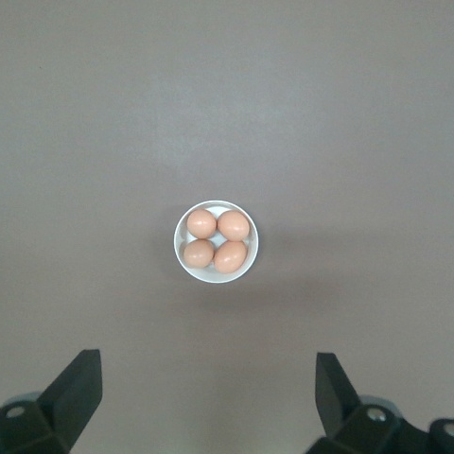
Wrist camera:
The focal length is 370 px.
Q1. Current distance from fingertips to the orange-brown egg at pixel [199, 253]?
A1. 13.9 in.

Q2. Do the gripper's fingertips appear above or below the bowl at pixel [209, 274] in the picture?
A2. Below.

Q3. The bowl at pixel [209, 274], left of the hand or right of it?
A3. Left.

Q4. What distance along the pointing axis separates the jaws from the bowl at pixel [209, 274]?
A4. 14.4 in.

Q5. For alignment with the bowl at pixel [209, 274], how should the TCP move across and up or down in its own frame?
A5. Left: 1.0 in, then down: 2.0 in.

